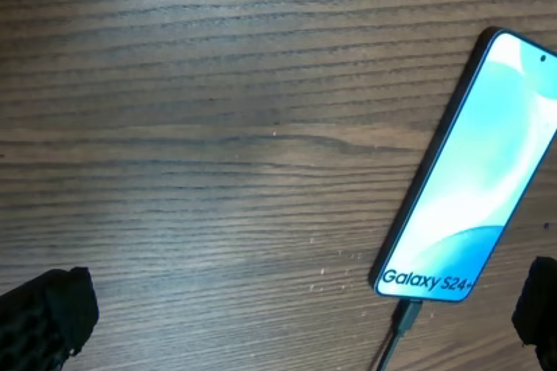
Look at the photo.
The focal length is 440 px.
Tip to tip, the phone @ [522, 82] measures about 0.16 meters.
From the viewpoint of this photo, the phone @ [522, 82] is 0.23 meters away.
